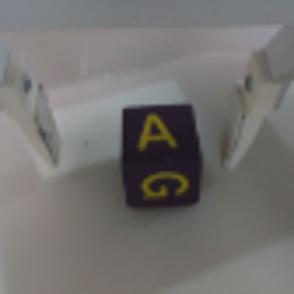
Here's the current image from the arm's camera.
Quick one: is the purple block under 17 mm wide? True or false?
False.
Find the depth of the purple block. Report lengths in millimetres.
154
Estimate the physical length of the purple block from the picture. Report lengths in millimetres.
45
